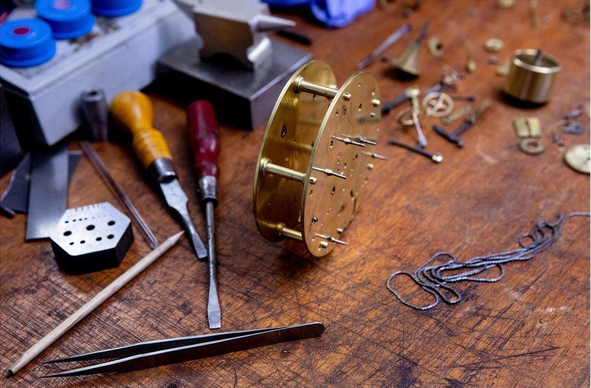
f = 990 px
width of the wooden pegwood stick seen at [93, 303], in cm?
0.5
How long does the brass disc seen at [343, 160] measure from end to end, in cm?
10.6
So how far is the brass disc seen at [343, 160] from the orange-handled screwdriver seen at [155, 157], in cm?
13.0
